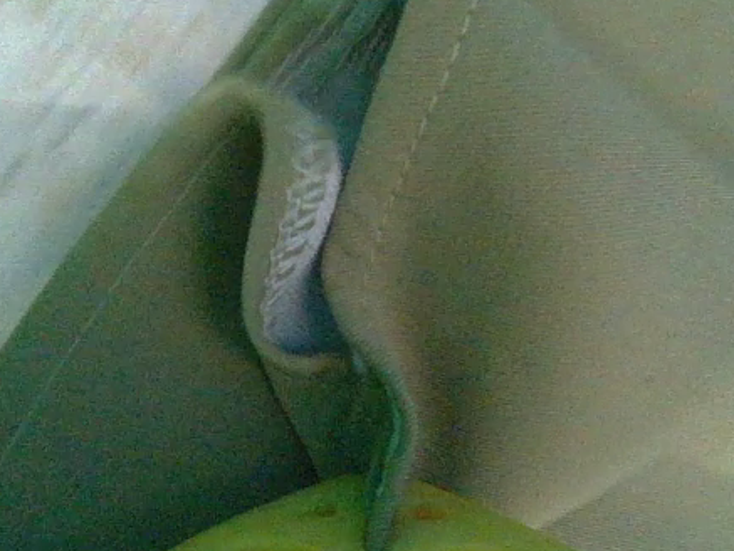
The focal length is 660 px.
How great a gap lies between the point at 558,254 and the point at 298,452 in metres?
0.054

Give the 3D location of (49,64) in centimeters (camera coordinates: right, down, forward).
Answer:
(-3.8, -2.5, 7.8)

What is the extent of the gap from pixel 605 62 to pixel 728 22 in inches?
1.33

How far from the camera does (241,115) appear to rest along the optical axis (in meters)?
0.087

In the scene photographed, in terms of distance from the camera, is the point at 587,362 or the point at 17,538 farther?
the point at 587,362

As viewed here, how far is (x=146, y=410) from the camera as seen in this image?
87 mm

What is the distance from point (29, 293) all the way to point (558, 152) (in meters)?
0.083

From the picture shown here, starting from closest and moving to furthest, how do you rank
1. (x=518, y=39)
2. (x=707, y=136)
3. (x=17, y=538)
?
(x=17, y=538), (x=518, y=39), (x=707, y=136)

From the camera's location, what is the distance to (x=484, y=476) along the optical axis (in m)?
0.108

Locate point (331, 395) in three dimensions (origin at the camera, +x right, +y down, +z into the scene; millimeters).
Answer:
(-5, 17, 95)

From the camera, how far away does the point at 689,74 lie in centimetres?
12.7

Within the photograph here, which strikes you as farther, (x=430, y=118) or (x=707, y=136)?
(x=707, y=136)

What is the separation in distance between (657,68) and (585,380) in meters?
0.061

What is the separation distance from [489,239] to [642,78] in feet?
0.156

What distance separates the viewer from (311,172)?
0.281ft

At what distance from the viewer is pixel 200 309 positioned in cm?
8.9

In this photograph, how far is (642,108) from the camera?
0.121m

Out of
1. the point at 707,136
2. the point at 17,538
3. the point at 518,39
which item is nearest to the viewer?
the point at 17,538

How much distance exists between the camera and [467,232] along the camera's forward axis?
10.5 cm

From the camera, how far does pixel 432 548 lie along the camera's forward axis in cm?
7.0

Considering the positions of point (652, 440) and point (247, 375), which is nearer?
point (247, 375)

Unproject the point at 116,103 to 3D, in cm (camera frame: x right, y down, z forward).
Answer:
(-3.2, -2.2, 8.2)
